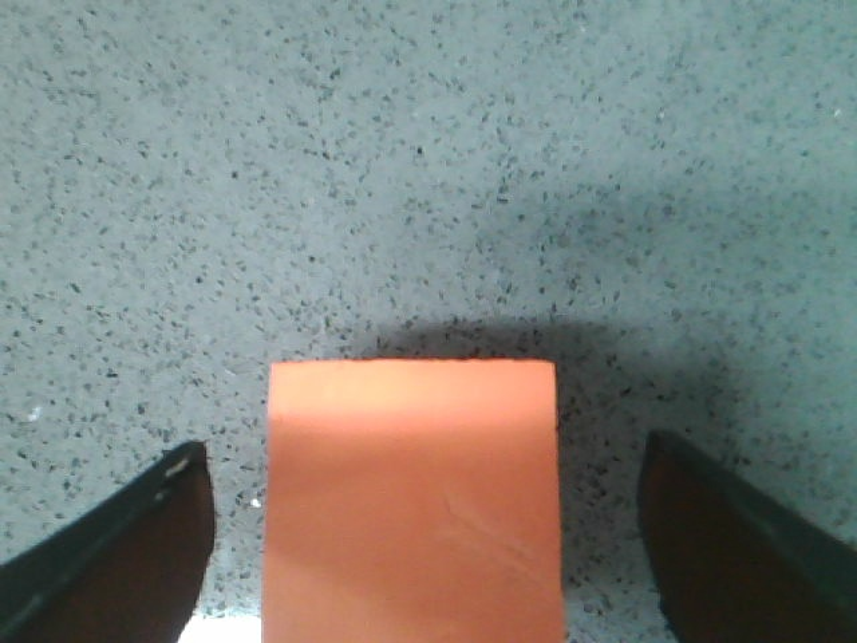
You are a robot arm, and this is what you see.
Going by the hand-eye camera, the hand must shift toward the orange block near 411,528 down.
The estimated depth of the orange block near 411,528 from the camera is 0.130 m.
